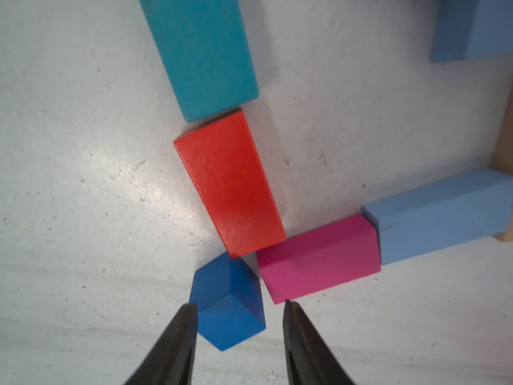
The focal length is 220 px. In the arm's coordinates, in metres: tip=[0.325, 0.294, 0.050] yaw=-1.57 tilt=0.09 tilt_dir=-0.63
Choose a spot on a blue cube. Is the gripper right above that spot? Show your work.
Blue cube: at (226, 300)
Spot straight below the gripper: (242, 302)
Error right in the picture ≈ -0.008 m
Error up in the picture ≈ 0.003 m
Picture right, in the arm's axes = (cos(yaw), sin(yaw)) = (cos(-1.57), sin(-1.57)) = (0.001, -1.000)
Picture up, in the arm's axes = (-sin(yaw), cos(yaw)) = (1.000, 0.001)
Move = error right · picture right + error up · picture up = -0.008 · (0.001, -1.000) + 0.003 · (1.000, 0.001) = (0.003, 0.008) m
Goal = tip + move = (0.325, 0.294) + (0.003, 0.008) = (0.328, 0.302) m
Distance to move = √(0.003² + 0.008²) = 0.009 m
Lined up (within 0.02 m)? 0.009 < 0.02, so yes
